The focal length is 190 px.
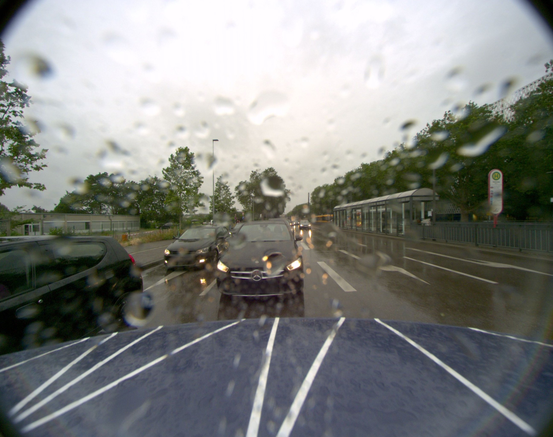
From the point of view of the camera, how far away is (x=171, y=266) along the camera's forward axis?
5.90 m

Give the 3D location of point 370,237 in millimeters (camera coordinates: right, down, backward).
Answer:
(7483, 1334, -15689)

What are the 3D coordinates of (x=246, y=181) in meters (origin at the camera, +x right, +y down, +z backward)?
(-9.38, -11.91, -59.58)

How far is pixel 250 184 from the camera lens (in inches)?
2296

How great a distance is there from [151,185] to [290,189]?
140 feet

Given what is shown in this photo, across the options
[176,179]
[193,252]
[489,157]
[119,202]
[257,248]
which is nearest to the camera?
[257,248]

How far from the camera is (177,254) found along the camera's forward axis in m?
6.00

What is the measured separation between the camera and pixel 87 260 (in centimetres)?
256

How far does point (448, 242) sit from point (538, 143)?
2097 centimetres

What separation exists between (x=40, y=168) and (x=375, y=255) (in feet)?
46.6

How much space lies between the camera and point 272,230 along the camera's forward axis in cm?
533

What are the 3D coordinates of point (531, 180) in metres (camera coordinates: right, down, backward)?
(34.47, -5.45, -26.41)

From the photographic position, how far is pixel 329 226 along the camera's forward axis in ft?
100

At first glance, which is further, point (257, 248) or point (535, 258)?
point (535, 258)

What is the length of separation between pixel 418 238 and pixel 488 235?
12.6 feet

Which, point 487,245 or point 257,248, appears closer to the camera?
point 257,248

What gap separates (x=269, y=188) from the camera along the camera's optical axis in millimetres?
60136

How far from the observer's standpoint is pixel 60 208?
5648 centimetres

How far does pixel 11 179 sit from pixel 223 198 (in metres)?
25.0

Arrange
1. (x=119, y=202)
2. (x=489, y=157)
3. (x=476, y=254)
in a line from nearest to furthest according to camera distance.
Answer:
(x=476, y=254) < (x=489, y=157) < (x=119, y=202)

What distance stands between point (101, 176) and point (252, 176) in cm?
4286

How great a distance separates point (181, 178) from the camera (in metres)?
18.1
